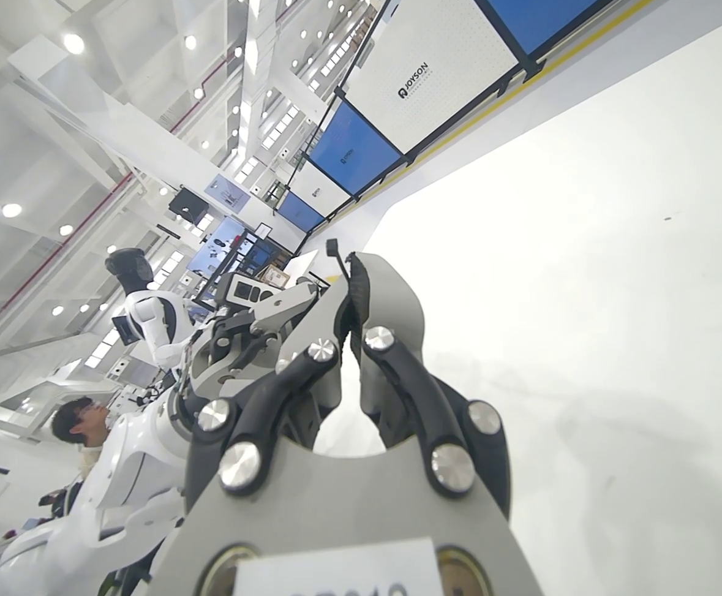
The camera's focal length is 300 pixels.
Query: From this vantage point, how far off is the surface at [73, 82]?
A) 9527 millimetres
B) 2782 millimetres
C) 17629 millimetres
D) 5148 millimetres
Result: B)
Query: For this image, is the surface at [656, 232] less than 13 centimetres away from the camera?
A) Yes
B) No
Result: B)
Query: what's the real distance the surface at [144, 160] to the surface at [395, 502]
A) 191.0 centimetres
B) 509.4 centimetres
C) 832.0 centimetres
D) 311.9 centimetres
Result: B)
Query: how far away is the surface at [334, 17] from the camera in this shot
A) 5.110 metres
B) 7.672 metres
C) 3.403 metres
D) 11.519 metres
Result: A)
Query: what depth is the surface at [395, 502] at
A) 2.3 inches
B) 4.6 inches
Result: A)
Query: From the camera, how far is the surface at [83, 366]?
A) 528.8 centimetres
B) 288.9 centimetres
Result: A)
